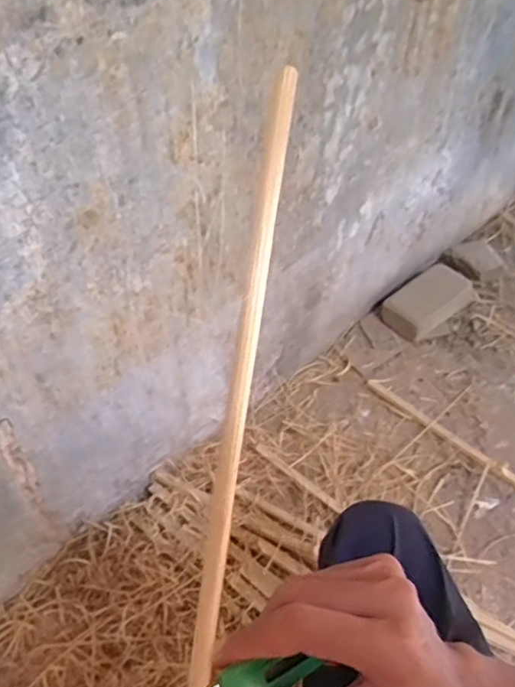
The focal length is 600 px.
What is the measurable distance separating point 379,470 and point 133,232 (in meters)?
0.644

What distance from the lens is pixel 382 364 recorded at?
4.226 ft

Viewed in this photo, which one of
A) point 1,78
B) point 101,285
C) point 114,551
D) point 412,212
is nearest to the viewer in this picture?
point 1,78

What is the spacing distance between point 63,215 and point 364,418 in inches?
29.49

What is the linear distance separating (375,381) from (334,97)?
0.593 metres

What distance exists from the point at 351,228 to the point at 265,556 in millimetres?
593

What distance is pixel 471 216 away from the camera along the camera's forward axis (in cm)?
148.9

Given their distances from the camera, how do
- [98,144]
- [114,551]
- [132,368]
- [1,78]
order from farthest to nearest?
1. [114,551]
2. [132,368]
3. [98,144]
4. [1,78]

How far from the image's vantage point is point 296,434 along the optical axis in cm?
114.6

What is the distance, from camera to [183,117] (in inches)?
27.36

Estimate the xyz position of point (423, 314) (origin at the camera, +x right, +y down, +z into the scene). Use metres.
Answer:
(0.363, -0.060, 1.339)

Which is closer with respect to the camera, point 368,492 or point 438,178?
point 368,492

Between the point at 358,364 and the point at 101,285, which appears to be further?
the point at 358,364

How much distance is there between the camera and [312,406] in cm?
121.4

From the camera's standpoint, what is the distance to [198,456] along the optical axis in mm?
1089

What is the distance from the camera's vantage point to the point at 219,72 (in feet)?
2.303

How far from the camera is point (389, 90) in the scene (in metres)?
0.962

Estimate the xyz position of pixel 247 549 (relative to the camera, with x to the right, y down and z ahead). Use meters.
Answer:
(-0.017, 0.344, 0.984)

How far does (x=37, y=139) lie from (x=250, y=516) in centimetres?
67.8

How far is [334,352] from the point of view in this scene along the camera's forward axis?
1.306 metres

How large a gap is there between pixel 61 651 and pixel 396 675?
756 millimetres

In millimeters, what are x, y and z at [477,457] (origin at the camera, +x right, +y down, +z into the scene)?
(415, 217, 1142)
